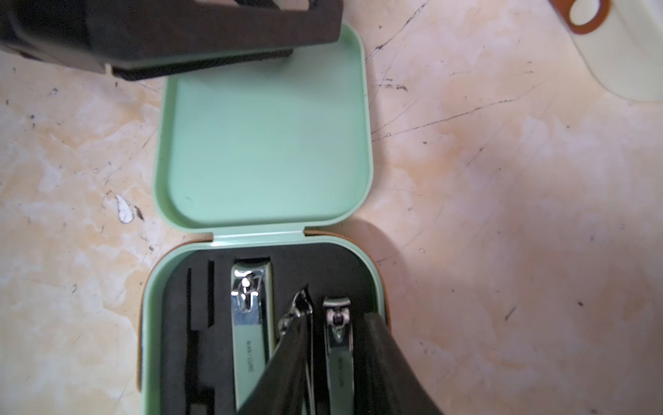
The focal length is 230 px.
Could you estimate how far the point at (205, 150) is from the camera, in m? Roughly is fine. 0.12
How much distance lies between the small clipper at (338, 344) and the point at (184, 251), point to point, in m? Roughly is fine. 0.08
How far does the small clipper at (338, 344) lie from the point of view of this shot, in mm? 106
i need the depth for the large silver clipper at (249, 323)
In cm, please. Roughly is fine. 11
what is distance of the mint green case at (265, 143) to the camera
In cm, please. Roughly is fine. 12
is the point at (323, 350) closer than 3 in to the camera No.
